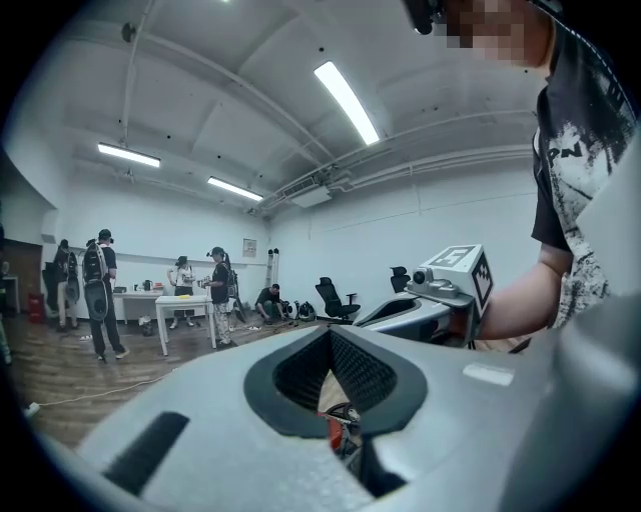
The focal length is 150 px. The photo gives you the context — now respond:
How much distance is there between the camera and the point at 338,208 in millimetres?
3438

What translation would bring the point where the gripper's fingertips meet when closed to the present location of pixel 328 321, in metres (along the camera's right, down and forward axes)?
(0.036, 1.481, 3.141)

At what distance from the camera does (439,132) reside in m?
1.802

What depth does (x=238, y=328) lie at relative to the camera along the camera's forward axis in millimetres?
2674

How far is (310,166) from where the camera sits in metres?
3.054

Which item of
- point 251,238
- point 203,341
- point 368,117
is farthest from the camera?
point 251,238

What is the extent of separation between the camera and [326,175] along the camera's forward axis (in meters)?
2.934

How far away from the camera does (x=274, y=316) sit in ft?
11.018

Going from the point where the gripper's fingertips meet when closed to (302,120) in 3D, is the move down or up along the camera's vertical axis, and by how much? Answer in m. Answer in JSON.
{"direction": "up", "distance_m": 2.214}

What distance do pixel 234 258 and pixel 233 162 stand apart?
250.4 centimetres

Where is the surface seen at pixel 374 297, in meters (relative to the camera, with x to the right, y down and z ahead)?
(0.925, 0.843, 2.784)

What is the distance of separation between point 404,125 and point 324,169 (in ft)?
5.839

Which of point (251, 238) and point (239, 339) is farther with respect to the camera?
point (251, 238)

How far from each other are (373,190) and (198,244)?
4337mm

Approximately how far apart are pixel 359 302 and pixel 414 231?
172.7cm

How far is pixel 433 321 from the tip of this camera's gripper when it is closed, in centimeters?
9.8

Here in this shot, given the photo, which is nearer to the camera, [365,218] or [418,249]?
[418,249]

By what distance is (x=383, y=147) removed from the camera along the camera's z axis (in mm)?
2326

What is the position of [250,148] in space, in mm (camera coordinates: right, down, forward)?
(-1408, -1982, 2325)

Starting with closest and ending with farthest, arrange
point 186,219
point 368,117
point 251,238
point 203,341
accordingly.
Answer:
point 368,117 < point 203,341 < point 186,219 < point 251,238

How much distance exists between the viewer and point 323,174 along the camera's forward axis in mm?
2923

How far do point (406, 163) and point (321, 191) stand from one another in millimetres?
1710

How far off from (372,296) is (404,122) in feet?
10.958

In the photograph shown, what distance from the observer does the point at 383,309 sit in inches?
6.93

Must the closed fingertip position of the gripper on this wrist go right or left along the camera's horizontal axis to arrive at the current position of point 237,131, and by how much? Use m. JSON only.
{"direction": "left", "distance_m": 1.484}

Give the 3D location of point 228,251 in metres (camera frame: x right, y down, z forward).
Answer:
(-2.686, -0.067, 3.764)

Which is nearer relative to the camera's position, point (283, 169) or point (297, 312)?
point (283, 169)
